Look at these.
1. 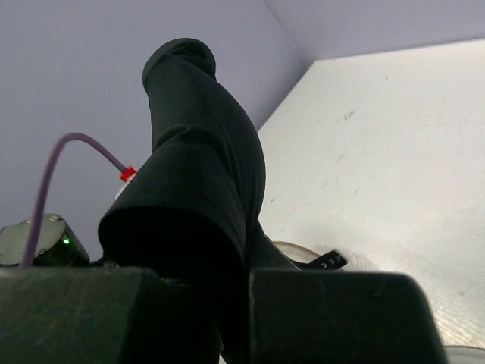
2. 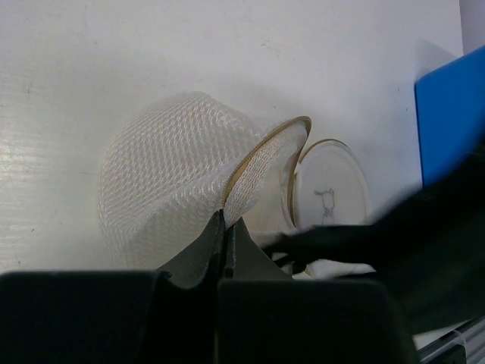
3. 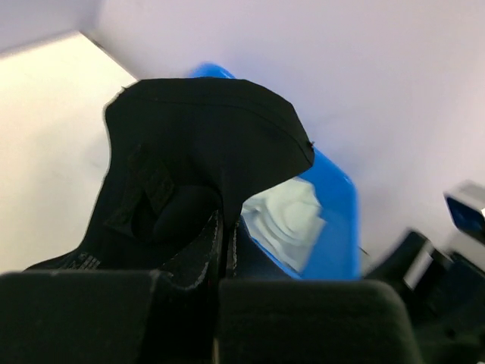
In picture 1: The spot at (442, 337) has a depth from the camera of 0.277 m.
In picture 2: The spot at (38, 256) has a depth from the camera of 0.187 m.
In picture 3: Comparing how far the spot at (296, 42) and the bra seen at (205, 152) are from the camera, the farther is the spot at (296, 42).
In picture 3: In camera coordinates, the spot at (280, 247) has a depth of 0.553 m.
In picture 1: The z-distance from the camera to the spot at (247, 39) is 0.750 m.
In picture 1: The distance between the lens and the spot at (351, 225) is 0.417 m.
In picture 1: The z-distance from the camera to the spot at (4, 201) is 0.576 m.
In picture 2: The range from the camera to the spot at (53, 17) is 0.201 m.
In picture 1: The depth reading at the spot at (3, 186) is 0.569 m.
